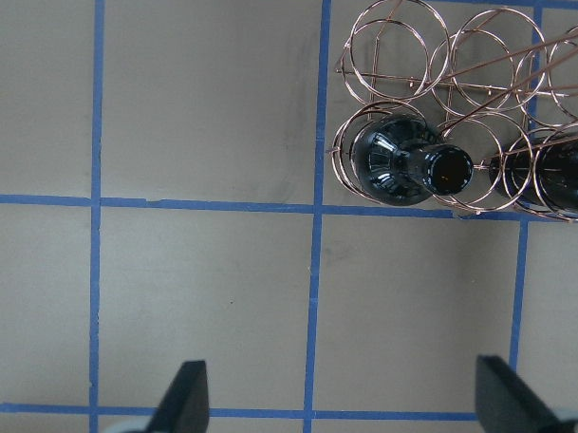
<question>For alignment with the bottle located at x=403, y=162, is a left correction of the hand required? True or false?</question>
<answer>false</answer>
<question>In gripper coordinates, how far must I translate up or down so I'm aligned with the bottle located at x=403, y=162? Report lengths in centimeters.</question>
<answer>up: 7.1</answer>
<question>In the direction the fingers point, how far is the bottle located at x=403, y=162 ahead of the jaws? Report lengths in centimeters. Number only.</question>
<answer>14.9</answer>
